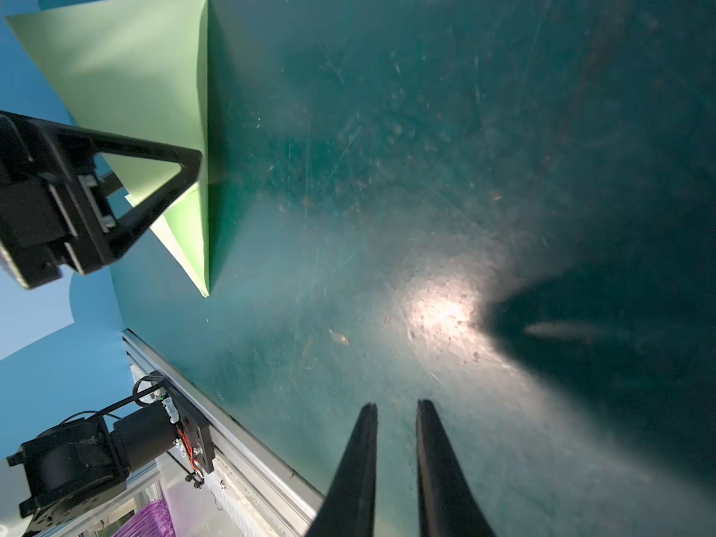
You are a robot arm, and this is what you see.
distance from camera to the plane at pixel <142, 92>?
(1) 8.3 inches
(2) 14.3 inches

1

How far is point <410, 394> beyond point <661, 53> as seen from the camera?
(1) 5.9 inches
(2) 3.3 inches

2

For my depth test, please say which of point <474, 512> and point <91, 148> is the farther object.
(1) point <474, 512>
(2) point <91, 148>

2

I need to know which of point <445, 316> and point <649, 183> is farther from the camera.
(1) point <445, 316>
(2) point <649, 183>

1

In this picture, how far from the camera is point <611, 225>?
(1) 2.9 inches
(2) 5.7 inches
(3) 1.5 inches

1

